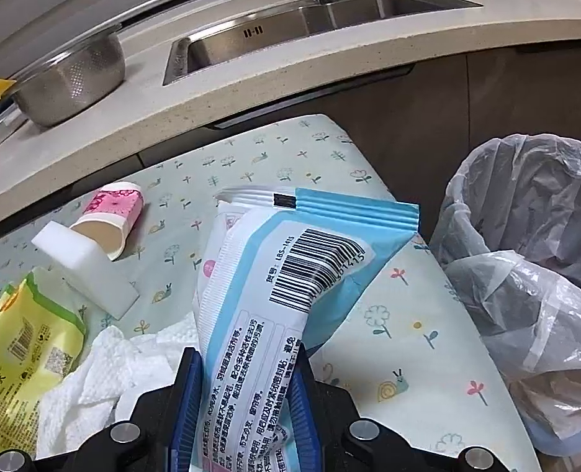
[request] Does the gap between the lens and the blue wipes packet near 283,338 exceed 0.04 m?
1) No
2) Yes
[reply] 2
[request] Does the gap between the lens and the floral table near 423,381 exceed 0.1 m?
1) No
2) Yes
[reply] 2
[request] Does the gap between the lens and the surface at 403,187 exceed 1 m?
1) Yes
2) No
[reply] 2
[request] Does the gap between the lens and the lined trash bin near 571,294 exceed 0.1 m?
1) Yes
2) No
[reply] 1
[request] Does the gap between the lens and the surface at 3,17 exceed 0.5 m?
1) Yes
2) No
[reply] 1
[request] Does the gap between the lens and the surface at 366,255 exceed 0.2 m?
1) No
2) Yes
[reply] 1
